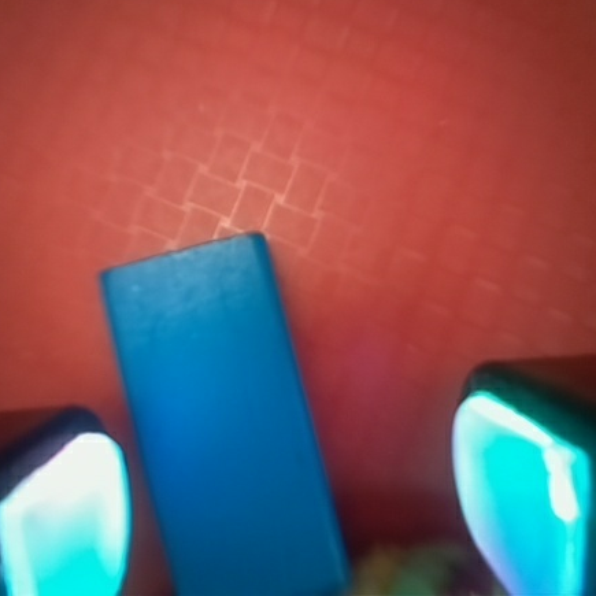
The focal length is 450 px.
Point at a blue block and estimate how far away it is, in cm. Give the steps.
Pixel: (233, 465)
Opposite edges: (141, 452), (307, 409)
Size in pixels = √((307 − 141)² + (452 − 409)²) = 171 px
Real size ≈ 2.6 cm
Depth = focal length × real size / size in pixels = 450 × 2.6 / 171 = 6.8 cm
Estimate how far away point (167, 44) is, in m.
0.090
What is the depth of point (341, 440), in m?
0.084
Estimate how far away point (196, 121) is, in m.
0.089
